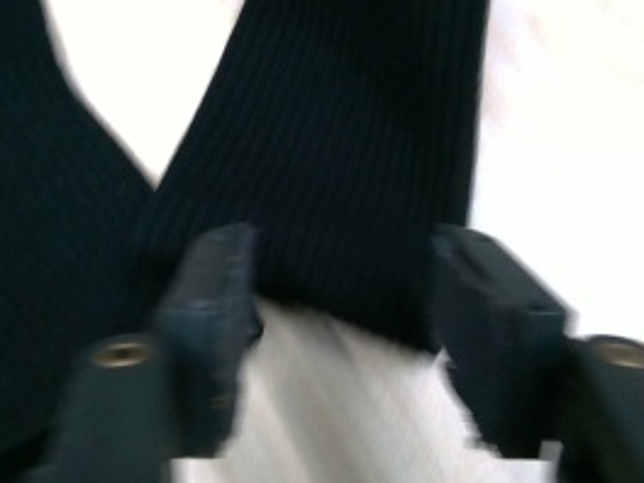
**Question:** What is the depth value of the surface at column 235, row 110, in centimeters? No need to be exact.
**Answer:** Somewhere near 13 centimetres.

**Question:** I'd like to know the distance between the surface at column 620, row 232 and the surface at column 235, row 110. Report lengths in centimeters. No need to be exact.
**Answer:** It comes to 11 centimetres.

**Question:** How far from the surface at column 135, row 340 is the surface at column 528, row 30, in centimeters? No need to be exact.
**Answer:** They're about 15 centimetres apart.

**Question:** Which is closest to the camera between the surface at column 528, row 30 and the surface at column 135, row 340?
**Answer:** the surface at column 135, row 340

